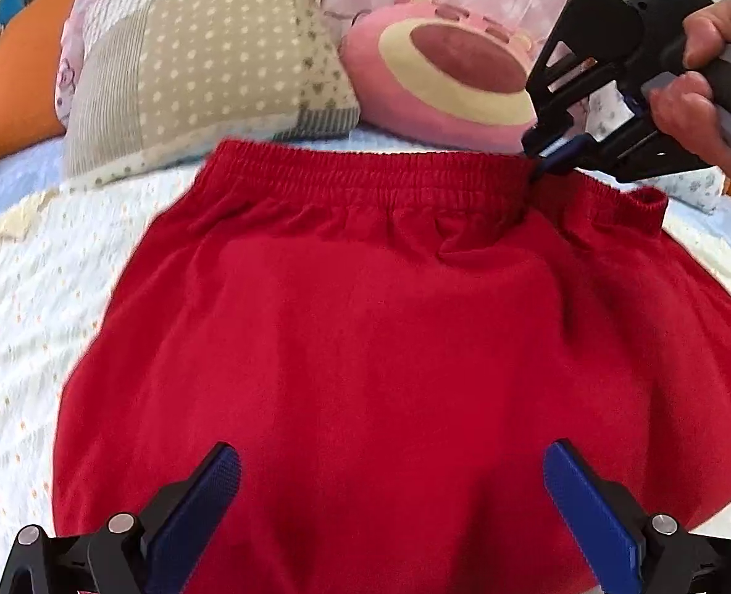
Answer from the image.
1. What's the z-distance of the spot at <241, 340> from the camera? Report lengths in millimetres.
172 mm
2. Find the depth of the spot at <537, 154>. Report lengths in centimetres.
23.6 cm
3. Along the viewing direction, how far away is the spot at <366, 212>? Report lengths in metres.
0.253 m
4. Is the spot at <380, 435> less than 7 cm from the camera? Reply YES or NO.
NO
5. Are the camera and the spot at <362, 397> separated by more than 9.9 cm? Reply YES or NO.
YES
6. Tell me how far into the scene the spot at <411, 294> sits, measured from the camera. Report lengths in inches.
7.6 in
